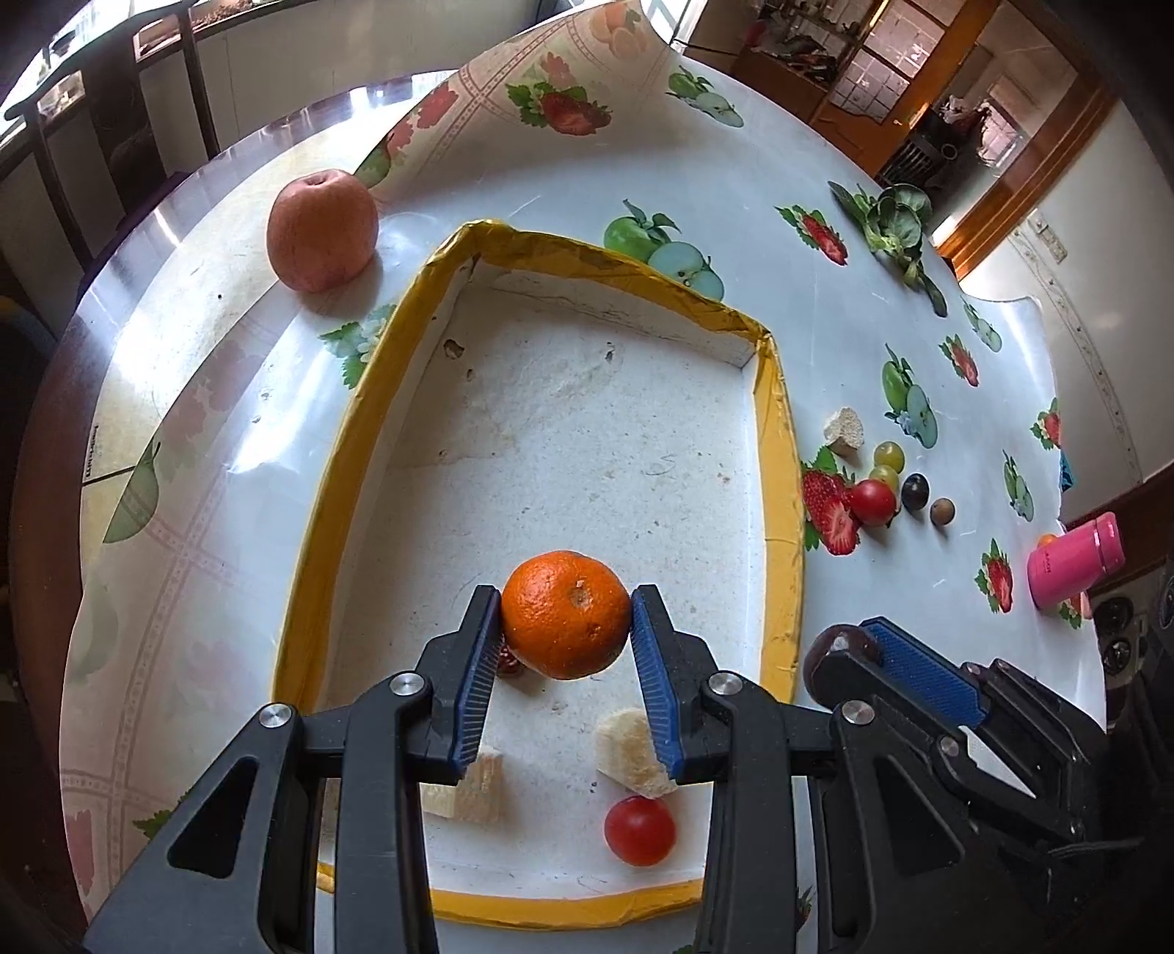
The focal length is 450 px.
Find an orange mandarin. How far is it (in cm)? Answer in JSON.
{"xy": [567, 613], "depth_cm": 10.7}
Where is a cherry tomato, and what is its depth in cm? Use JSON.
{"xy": [640, 830], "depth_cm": 13.1}
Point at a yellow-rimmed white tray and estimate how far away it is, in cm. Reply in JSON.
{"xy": [782, 470], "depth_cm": 20.7}
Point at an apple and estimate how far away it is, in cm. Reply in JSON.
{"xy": [321, 230], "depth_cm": 18.5}
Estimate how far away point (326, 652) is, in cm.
13.9
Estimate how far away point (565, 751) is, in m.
0.16
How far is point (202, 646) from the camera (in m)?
0.14
